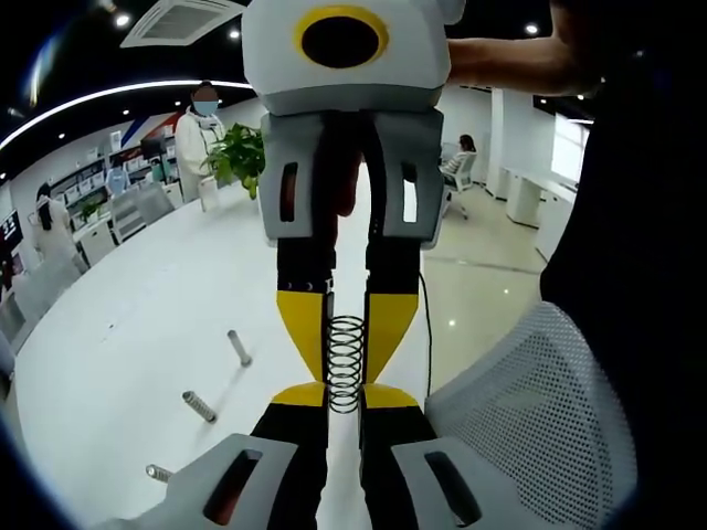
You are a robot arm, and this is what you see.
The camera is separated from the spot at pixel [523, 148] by 111 inches.
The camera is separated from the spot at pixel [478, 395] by 7 inches.
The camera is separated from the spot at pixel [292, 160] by 4 inches.
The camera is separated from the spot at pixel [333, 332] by 5 inches.
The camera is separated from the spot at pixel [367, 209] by 29 inches.
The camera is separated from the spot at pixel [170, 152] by 136 inches.
